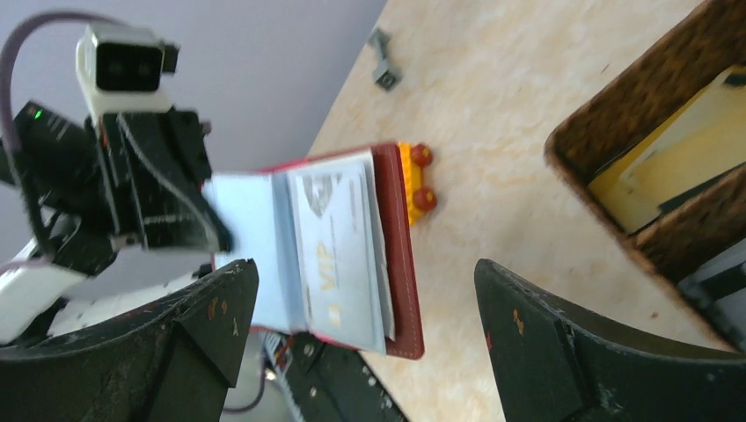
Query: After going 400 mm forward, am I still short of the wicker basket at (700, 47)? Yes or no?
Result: no
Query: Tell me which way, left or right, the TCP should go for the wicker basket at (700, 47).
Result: The lateral correction needed for the wicker basket at (700, 47) is to the right.
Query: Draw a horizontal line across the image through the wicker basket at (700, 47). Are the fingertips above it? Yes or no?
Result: No.
